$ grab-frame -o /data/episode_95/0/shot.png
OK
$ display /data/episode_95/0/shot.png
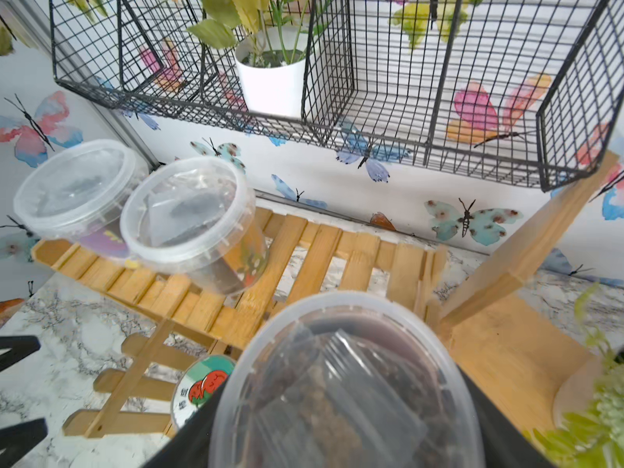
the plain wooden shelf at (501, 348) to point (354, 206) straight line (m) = 0.337
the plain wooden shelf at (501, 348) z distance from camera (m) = 0.319
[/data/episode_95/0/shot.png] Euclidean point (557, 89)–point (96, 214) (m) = 0.405
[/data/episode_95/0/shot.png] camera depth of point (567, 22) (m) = 0.210
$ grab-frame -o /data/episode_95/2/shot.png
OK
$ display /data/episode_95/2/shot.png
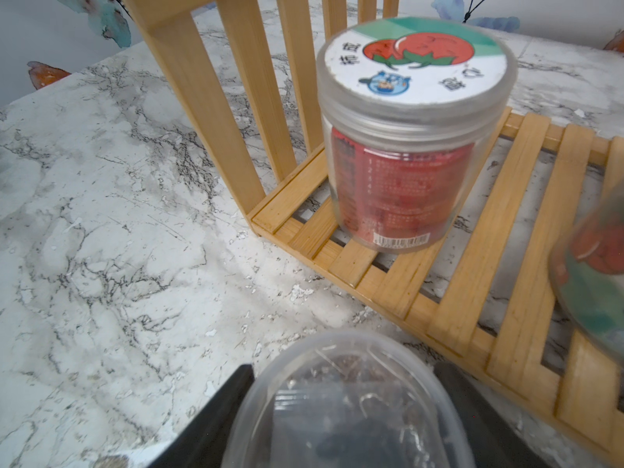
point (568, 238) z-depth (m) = 0.126
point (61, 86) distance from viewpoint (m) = 0.385
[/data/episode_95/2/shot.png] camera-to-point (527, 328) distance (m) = 0.123
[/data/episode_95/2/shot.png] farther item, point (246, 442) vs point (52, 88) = point (52, 88)
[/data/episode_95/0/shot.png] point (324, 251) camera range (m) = 0.198
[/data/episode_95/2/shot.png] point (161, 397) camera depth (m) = 0.155
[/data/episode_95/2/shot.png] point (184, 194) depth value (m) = 0.239
